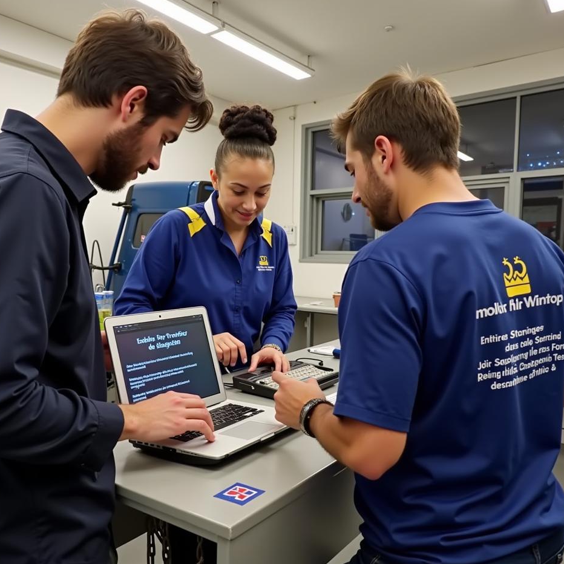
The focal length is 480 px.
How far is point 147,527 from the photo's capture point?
3.60ft

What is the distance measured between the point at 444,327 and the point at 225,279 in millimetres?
941

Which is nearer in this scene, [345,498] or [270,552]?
[270,552]

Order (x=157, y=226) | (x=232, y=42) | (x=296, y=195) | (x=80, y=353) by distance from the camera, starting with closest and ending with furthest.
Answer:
(x=80, y=353)
(x=157, y=226)
(x=232, y=42)
(x=296, y=195)

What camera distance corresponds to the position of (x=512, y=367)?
0.78 m

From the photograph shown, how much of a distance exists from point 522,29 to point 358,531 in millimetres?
3497

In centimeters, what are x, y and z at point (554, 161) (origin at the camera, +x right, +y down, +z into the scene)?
(208, -91, 373)

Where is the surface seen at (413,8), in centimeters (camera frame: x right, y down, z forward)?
(82, -170, 303)

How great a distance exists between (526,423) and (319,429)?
0.35m

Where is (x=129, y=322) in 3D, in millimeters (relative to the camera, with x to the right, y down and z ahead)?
(-322, 86, 1013)

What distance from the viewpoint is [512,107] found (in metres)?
3.94

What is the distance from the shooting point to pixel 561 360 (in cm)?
87

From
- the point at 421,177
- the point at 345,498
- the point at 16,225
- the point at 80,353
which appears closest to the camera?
the point at 16,225

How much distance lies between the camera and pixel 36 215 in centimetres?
61

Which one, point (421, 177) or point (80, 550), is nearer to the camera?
point (80, 550)

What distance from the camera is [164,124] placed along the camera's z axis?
85 cm

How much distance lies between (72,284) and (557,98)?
4.16 meters

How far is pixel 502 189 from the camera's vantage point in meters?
3.96

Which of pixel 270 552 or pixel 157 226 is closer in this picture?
pixel 270 552

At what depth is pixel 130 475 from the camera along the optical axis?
0.86 m

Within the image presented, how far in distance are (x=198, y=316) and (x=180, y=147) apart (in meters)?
3.81

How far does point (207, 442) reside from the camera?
0.93 m

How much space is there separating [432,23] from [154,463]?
334 centimetres
